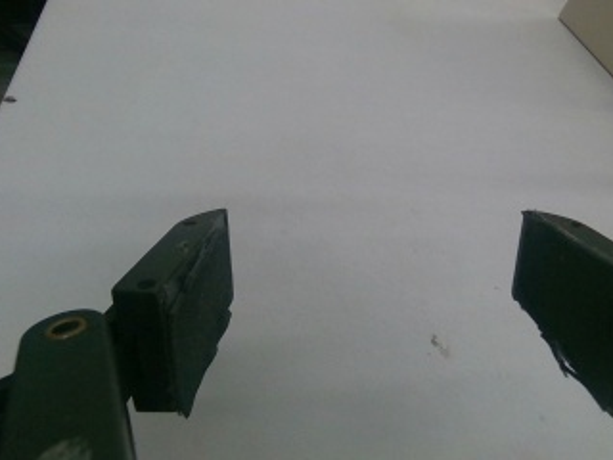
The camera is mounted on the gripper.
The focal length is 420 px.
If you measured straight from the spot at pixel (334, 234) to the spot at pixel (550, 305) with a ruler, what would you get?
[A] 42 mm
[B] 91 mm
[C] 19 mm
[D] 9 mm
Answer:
B
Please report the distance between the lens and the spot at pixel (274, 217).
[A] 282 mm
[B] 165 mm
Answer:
B
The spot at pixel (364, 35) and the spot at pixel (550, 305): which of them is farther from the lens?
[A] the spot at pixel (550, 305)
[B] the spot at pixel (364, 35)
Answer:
B
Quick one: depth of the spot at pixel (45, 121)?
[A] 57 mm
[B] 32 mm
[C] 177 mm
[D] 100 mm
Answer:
C
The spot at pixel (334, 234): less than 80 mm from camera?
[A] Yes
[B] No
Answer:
B
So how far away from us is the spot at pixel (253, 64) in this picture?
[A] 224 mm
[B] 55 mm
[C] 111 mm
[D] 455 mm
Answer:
A
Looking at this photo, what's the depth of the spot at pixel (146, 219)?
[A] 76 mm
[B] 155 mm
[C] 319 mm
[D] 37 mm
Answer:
B
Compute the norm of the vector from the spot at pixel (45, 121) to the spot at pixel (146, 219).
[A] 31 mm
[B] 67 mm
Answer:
B
